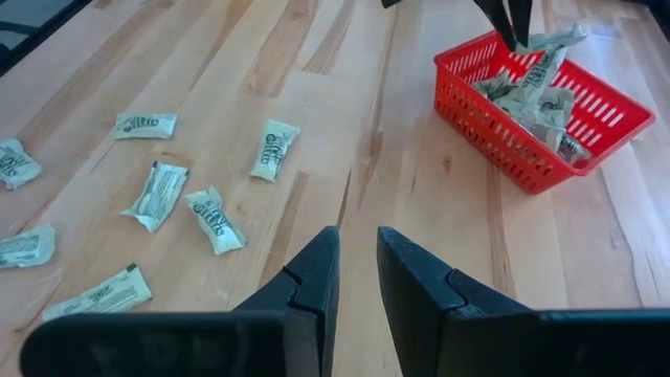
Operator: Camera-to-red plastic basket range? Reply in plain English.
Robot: Relative to the camera, the red plastic basket sits at a depth of 300 millimetres.
